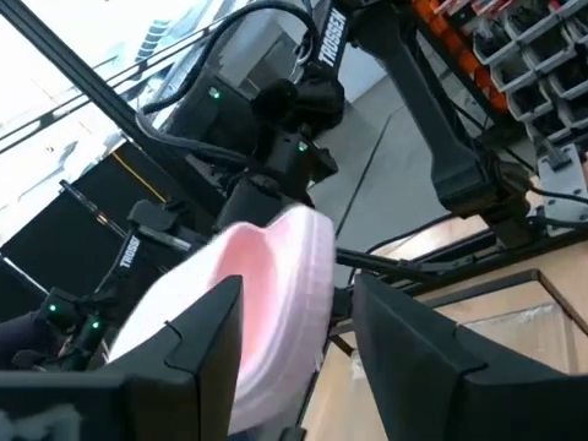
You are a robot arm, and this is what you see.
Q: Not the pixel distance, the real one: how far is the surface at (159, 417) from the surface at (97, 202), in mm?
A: 2532 millimeters
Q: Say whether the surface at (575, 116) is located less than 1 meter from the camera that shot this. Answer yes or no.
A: no
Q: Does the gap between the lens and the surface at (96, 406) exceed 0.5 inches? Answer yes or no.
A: yes
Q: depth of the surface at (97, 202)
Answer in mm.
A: 2287 millimeters
